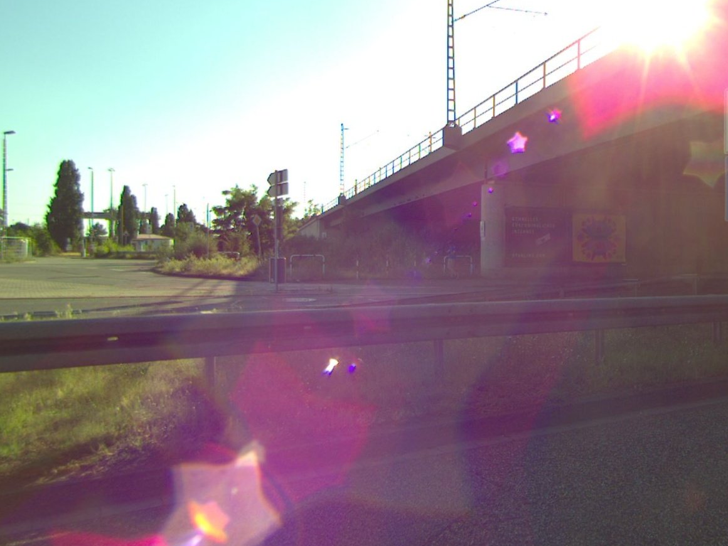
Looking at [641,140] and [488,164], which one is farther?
[488,164]

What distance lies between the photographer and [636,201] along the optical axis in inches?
1279

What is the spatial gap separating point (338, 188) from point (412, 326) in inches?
2647

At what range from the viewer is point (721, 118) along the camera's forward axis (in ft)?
26.6

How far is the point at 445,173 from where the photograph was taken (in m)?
38.9

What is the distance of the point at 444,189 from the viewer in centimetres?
4159

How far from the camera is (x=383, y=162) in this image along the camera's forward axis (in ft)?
159

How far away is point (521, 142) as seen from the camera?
89.5ft

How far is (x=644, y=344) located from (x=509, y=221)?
23549 mm

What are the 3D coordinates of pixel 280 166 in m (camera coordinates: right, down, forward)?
(-2.42, -3.04, 18.69)

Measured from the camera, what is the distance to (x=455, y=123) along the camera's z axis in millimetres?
29344

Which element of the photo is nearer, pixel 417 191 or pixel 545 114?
pixel 545 114

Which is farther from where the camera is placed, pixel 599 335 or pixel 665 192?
pixel 665 192

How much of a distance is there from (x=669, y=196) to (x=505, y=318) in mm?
32306

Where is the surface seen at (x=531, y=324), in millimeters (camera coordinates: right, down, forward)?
(1585, 469, 5699)

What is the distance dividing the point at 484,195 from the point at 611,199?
25.2 feet

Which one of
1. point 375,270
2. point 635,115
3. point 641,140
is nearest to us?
point 635,115

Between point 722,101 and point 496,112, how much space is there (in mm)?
16664

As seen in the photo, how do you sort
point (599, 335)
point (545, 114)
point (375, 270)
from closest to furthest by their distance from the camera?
point (599, 335), point (545, 114), point (375, 270)

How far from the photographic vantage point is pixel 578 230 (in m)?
31.3

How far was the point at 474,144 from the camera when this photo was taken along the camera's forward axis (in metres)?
30.0

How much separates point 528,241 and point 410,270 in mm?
6368

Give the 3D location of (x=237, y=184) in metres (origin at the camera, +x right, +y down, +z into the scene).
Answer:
(-11.03, -7.57, 56.56)
